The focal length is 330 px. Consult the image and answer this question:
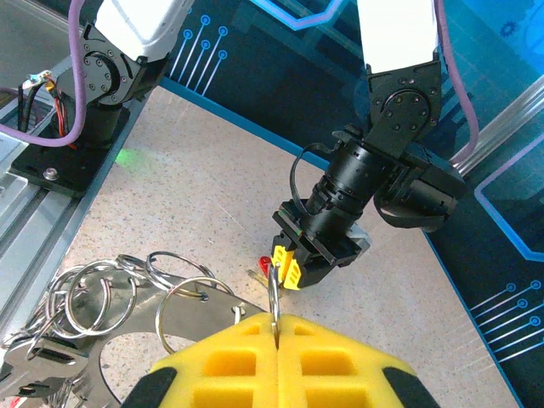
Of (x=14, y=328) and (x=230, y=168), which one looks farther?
(x=230, y=168)

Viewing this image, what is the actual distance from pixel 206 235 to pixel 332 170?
0.181 m

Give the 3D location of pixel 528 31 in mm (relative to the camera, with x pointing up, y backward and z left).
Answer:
(356, -669, -517)

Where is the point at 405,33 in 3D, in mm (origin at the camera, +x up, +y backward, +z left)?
(134, -254, -102)

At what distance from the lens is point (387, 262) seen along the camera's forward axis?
63.2cm

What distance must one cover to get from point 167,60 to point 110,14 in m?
0.081

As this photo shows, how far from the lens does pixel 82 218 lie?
341 mm

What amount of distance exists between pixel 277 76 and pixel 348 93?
0.526 ft

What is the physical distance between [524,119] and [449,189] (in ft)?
2.054

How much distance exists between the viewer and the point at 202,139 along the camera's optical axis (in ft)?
1.872

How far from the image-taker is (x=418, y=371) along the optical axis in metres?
0.463

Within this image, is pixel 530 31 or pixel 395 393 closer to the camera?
pixel 395 393

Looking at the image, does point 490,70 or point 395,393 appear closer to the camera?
point 395,393

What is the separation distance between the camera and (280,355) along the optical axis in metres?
0.067

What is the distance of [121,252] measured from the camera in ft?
1.109

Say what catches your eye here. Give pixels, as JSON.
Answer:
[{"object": "keyring", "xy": [133, 302]}]

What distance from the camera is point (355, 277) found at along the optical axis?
0.537 meters

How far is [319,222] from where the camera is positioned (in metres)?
0.350
